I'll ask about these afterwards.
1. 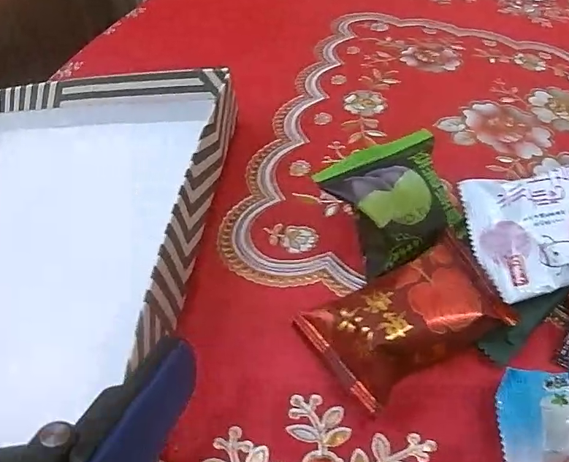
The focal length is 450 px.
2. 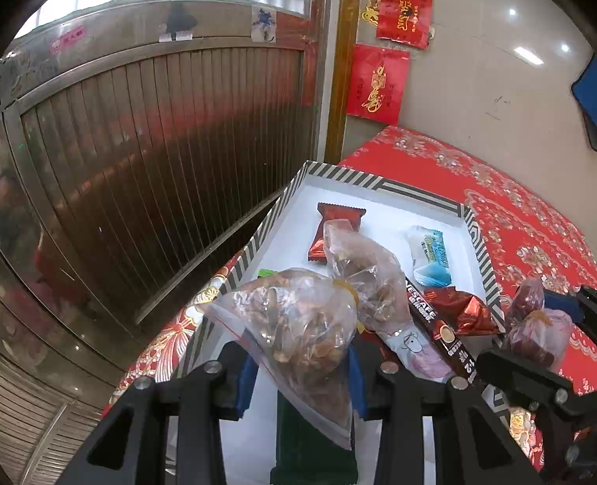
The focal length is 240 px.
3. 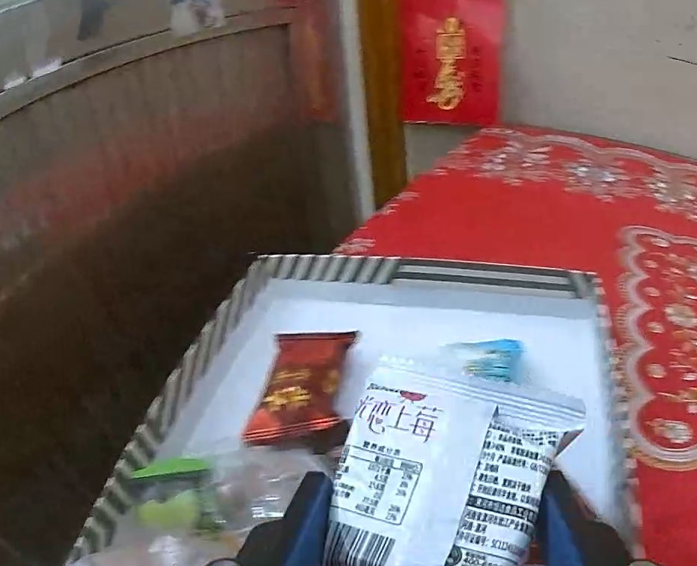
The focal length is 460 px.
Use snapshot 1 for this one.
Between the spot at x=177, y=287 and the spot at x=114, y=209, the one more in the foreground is the spot at x=177, y=287.
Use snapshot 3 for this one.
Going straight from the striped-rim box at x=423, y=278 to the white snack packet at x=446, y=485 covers 0.202m.
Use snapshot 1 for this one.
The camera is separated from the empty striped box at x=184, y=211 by 0.189m.
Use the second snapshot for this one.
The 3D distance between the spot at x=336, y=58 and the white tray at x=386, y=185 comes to 0.540m.
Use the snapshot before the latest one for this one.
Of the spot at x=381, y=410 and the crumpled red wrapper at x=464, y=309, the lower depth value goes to the spot at x=381, y=410.
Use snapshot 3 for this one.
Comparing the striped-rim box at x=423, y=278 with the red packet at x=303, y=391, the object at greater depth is the striped-rim box.
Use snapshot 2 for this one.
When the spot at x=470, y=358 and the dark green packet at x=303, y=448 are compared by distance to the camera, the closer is the dark green packet at x=303, y=448.
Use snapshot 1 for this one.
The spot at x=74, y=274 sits 0.210m from the camera.
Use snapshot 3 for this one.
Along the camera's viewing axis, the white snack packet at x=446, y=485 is 0.099m out.
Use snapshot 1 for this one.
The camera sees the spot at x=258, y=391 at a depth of 0.169m.
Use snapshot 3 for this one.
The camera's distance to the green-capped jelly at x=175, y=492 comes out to 0.172m.
